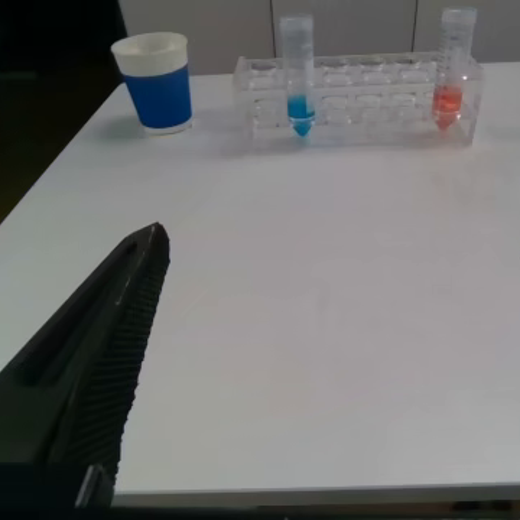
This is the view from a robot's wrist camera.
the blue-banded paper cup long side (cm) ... 10.6
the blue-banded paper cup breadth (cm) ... 6.2
